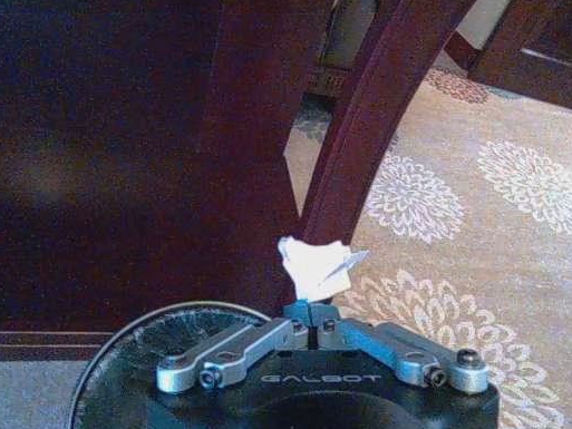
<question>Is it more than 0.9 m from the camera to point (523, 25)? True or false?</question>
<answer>True.</answer>
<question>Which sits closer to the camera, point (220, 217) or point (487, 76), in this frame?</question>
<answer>Point (220, 217).</answer>
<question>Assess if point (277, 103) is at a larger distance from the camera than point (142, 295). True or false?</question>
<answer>True.</answer>
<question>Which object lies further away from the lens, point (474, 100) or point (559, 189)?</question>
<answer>Point (474, 100).</answer>
